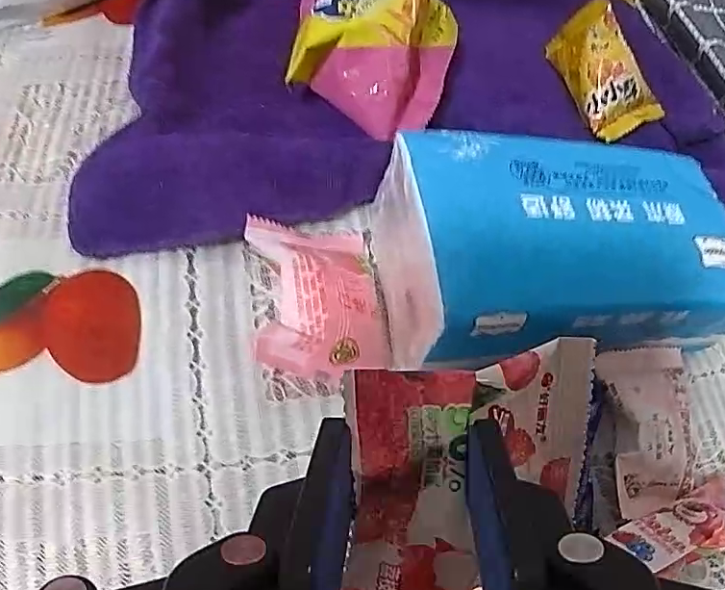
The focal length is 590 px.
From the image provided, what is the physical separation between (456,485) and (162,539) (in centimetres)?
11.4

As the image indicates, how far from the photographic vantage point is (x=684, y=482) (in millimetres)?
206

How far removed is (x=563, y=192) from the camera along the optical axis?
8.36 inches

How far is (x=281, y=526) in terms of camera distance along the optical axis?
82mm

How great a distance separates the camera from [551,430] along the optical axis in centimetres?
12.6

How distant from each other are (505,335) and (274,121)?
16.3 cm

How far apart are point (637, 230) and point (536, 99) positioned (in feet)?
0.525

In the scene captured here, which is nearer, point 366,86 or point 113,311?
point 113,311

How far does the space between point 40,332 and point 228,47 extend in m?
0.193

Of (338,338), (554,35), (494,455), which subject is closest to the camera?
(494,455)

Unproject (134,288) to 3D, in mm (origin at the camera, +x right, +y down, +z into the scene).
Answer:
(-94, -2, 229)

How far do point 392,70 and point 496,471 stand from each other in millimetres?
227

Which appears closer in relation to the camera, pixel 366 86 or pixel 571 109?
pixel 366 86

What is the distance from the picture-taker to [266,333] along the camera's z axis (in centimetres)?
20.0

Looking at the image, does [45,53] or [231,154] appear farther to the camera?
[45,53]

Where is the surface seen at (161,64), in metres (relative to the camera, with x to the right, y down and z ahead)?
(-0.097, -0.109, 0.255)

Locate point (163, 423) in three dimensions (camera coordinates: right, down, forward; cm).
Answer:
(-7.2, 4.6, 20.2)

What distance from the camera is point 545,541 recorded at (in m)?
0.078

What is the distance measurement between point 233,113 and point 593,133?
20.8cm

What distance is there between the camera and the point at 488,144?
0.220 metres

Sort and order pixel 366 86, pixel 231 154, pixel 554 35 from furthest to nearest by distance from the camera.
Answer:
pixel 554 35
pixel 366 86
pixel 231 154

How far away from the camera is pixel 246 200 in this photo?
23.5 centimetres

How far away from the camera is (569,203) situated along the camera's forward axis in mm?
210
